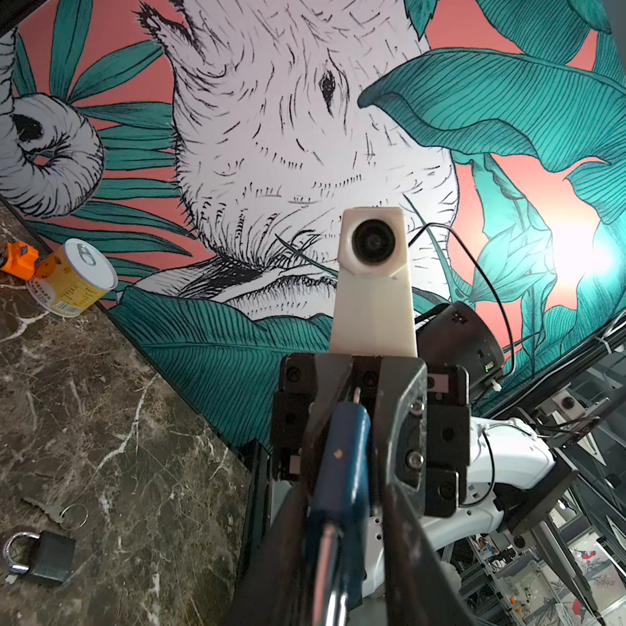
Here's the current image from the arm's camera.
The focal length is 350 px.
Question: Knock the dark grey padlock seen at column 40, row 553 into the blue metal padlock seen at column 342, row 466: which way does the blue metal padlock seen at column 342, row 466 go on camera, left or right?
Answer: Right

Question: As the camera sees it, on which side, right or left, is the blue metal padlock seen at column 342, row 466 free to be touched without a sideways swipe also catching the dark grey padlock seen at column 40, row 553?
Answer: Right

